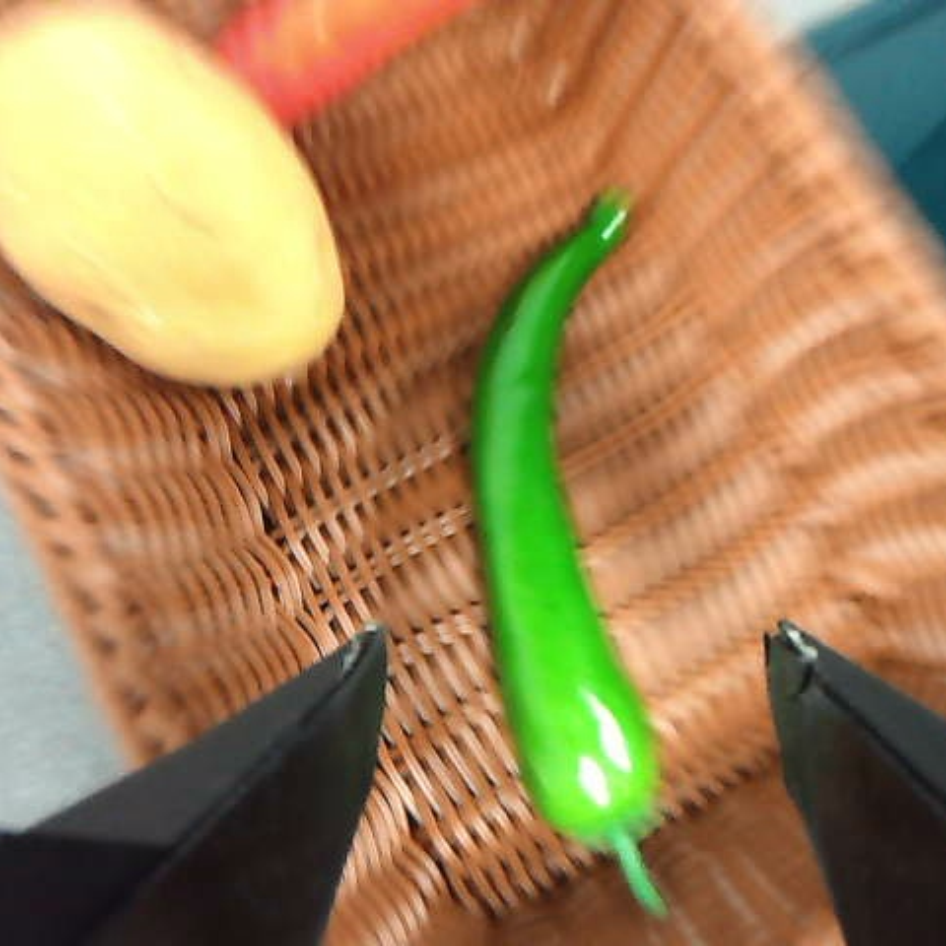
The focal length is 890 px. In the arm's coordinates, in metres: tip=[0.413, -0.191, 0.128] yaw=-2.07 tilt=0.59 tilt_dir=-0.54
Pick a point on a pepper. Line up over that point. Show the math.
Pepper: pixel (540, 574)
Going straight down, the gripper lands at: (572, 666)
Error right in the image ≈ -0.007 m
Error up in the image ≈ 0.022 m
Image right, in the arm's axes = (cos(yaw), sin(yaw)) = (cos(-2.07), sin(-2.07)) = (-0.479, -0.878)
Image up, in the arm's axes = (-sin(yaw), cos(yaw)) = (0.878, -0.479)
Move = error right × image right + error up × image up = -0.007 × (-0.479, -0.878) + 0.022 × (0.878, -0.479) = (0.023, -0.004) m
New position = tip + move = (0.413, -0.191) + (0.023, -0.004) = (0.436, -0.195) m
Distance to move = √(0.023² + (-0.004)²) = 0.023 m
Already lined up (within 0.02 m)? 0.023 ≥ 0.02, so no
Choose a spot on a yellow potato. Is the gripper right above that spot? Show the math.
Yellow potato: pixel (142, 200)
Going straight down, the gripper lands at: (572, 666)
Error right in the image ≈ -0.090 m
Error up in the image ≈ 0.096 m
Image right, in the arm's axes = (cos(yaw), sin(yaw)) = (cos(-2.07), sin(-2.07)) = (-0.479, -0.878)
Image up, in the arm's axes = (-sin(yaw), cos(yaw)) = (0.878, -0.479)
Move = error right × image right + error up × image up = -0.090 × (-0.479, -0.878) + 0.096 × (0.878, -0.479) = (0.127, 0.033) m
New position = tip + move = (0.413, -0.191) + (0.127, 0.033) = (0.540, -0.158) m
Distance to move = √(0.127² + 0.033²) = 0.131 m
Lined up (within 0.02 m)? 0.131 ≥ 0.02, so no
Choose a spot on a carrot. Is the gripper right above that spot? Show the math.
Carrot: pixel (318, 34)
Going straight down, the gripper lands at: (572, 666)
Error right in the image ≈ -0.064 m
Error up in the image ≈ 0.160 m
Image right, in the arm's axes = (cos(yaw), sin(yaw)) = (cos(-2.07), sin(-2.07)) = (-0.479, -0.878)
Image up, in the arm's axes = (-sin(yaw), cos(yaw)) = (0.878, -0.479)
Move = error right × image right + error up × image up = -0.064 × (-0.479, -0.878) + 0.160 × (0.878, -0.479) = (0.171, -0.020) m
New position = tip + move = (0.413, -0.191) + (0.171, -0.020) = (0.584, -0.211) m
Distance to move = √(0.171² + (-0.020)²) = 0.172 m
Lined up (within 0.02 m)? 0.172 ≥ 0.02, so no
